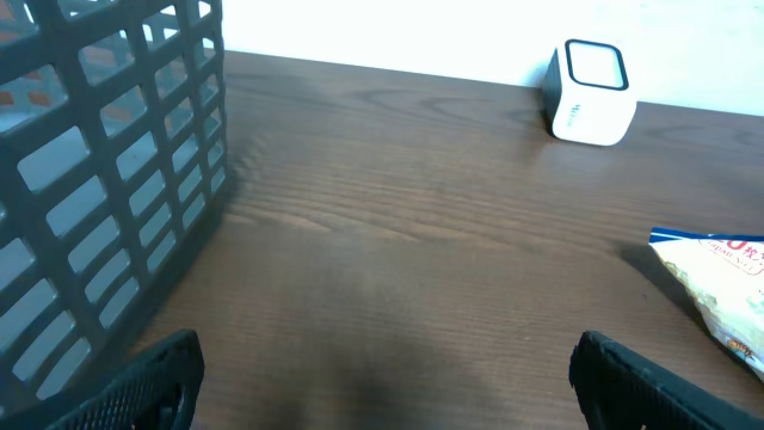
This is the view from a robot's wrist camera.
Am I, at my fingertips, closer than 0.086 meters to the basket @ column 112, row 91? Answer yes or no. No.
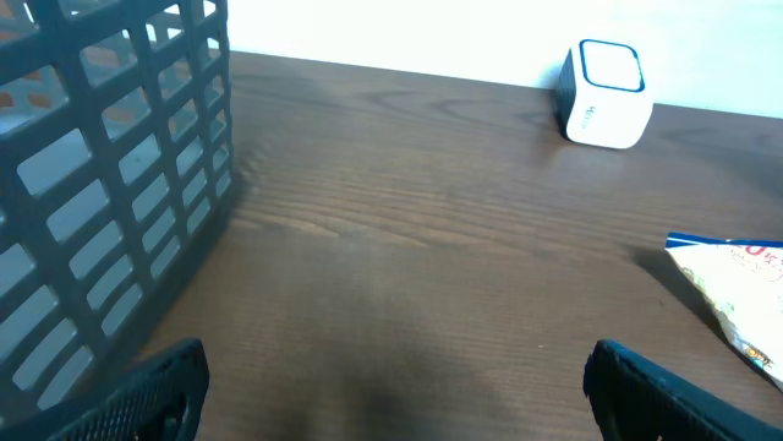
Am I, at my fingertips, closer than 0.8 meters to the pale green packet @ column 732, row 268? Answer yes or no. Yes.
